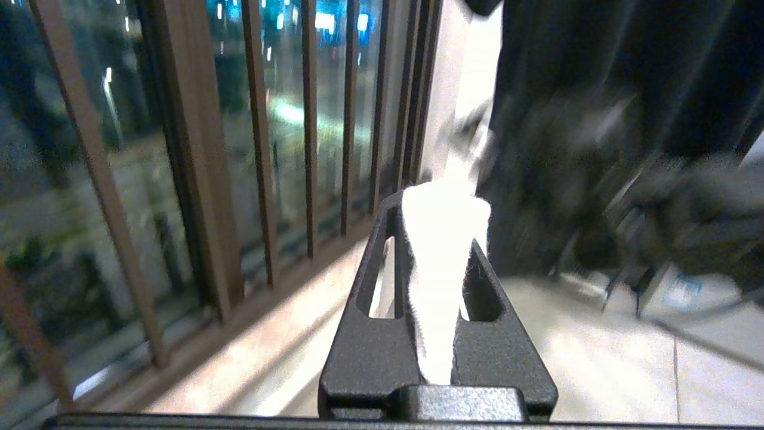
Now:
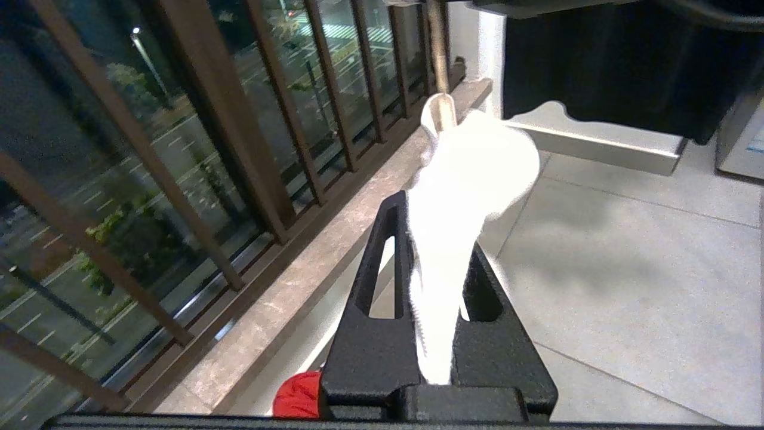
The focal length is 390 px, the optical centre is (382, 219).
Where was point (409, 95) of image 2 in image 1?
[378, 195]
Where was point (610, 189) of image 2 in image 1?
[549, 316]
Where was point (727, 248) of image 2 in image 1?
[651, 392]
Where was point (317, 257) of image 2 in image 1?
[259, 342]
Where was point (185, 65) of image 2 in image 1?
[177, 121]
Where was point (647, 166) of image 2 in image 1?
[582, 300]
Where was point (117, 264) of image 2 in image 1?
[26, 311]
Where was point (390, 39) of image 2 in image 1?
[370, 140]
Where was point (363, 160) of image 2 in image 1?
[323, 249]
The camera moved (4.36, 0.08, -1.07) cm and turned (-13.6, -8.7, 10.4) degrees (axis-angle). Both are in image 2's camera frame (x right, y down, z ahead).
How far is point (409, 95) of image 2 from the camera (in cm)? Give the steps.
Same point in image 1: (378, 195)
Lens distortion: small
Without the rotation = (378, 195) rotated by (13.6, 8.7, -10.4) degrees = (425, 94)
Parallax in x = 425 − 409 = 16 px
Pixels from centre = 425 − 382 = 43 px
Depth = (focal length × move right − pixels from centre × move ahead) ÷ parallax = (390 × 4.36 − 43 × (-1.07)) ÷ 16 = (1700.4 − (-46.01)) ÷ 16 = 1746.41 ÷ 16 = 109.2 cm
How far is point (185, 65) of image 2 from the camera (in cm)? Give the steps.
Same point in image 1: (177, 121)
Lens distortion: small
Without the rotation = (177, 121) rotated by (13.6, 8.7, -10.4) degrees = (212, 61)
Parallax in x = 212 − 185 = 27 px
Pixels from centre = 212 − 382 = -170 px
Depth = (focal length × move right − pixels from centre × move ahead) ÷ parallax = (390 × 4.36 − (-170) × (-1.07)) ÷ 27 = (1700.4 − 181.9) ÷ 27 = 1518.5 ÷ 27 = 56.2 cm
